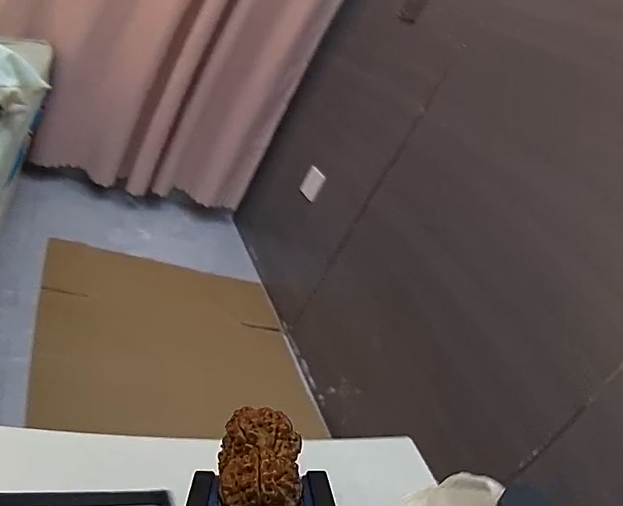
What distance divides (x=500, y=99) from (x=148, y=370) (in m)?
0.95

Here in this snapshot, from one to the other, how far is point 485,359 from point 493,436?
138 millimetres

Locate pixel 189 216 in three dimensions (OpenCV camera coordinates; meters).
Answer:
(-0.437, -0.139, 1.763)

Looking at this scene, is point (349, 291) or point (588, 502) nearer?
point (588, 502)

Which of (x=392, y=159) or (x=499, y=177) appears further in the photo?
(x=392, y=159)

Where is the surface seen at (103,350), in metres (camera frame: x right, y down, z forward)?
(-0.451, 0.200, 0.988)

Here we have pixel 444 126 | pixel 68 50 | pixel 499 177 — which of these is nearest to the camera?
pixel 499 177

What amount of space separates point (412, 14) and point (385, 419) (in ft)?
3.56

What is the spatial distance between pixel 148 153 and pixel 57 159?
0.31 metres

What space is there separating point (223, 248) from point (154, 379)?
734 mm

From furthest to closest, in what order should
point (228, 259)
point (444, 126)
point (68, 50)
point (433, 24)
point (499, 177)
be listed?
point (228, 259) > point (68, 50) > point (433, 24) > point (444, 126) > point (499, 177)

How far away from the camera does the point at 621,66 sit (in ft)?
2.39

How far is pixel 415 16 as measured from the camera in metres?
1.26

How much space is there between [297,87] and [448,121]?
2.585 ft

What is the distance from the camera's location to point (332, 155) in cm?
143.3

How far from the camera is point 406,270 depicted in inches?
42.22

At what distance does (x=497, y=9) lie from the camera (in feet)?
3.32

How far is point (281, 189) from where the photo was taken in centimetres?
163.2

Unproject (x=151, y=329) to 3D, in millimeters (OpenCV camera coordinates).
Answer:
(-382, 176, 1127)

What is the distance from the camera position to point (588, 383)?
26.07 inches

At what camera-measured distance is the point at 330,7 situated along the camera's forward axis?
154.4 centimetres

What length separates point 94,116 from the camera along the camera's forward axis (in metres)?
1.43
